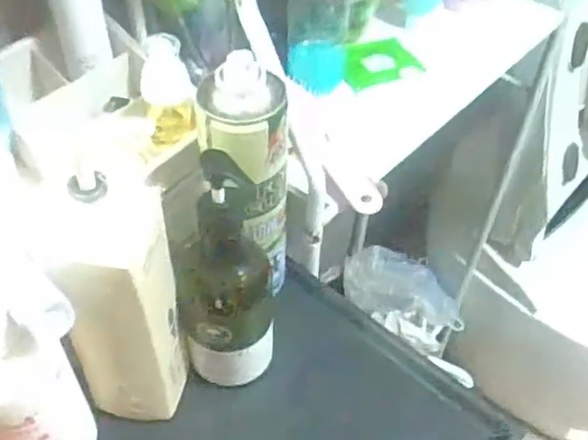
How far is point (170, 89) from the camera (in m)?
0.506
